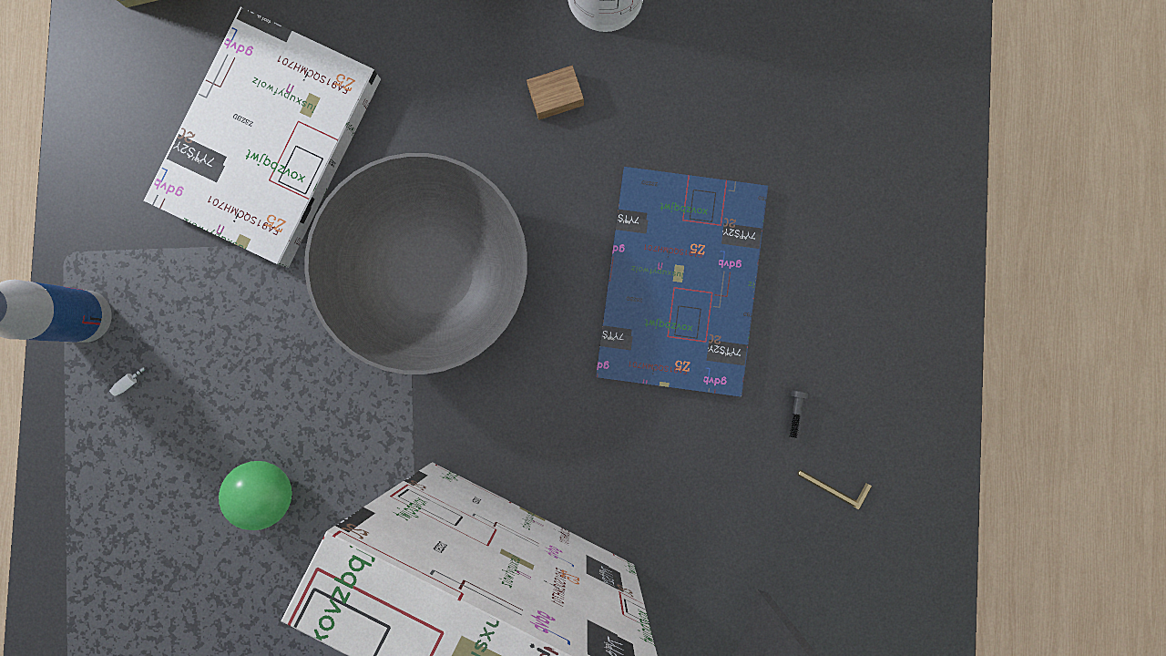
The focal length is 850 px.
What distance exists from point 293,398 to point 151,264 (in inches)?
6.78

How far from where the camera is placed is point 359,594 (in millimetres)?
431

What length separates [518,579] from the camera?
518mm

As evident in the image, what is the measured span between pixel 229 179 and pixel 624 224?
33.9 centimetres

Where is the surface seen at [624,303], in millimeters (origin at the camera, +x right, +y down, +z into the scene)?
(36, -21, 731)

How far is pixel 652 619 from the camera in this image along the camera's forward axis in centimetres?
73.1

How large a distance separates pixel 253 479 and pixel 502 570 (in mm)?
275

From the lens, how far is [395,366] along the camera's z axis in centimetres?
67.5

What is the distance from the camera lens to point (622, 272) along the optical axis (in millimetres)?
732

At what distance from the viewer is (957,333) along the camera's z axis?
741mm

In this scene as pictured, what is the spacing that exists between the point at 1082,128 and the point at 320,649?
4.397ft

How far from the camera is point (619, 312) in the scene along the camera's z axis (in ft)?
2.40

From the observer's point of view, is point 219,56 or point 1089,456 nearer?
point 219,56

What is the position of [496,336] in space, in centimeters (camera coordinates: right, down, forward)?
(-6.7, 0.7, 66.5)

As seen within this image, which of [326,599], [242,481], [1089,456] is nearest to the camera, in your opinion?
[326,599]

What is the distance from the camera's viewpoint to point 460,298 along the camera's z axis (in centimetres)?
73.9

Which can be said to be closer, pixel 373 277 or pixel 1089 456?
pixel 373 277
